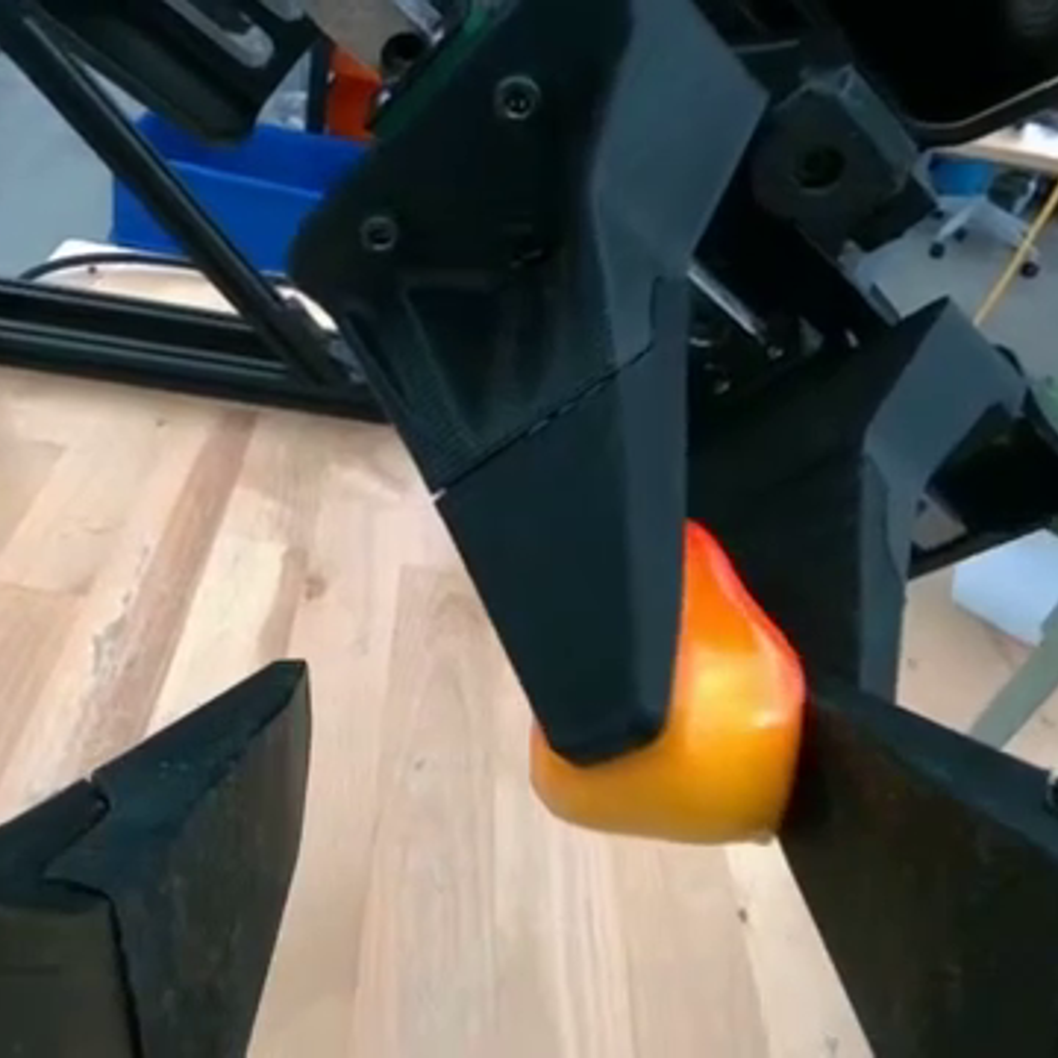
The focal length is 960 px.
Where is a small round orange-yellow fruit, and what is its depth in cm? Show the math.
Position in the image: (700, 789)
Endpoints: (616, 830), (771, 623)
Size in the image = √((771 - 616)² + (830 - 623)²) = 259 px
Real size ≈ 2.7 cm
Depth = focal length · real size / size in the image = 960 · 2.7 / 259 = 10.0 cm
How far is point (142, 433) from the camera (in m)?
0.539
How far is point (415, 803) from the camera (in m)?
0.382
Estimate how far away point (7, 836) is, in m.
0.066
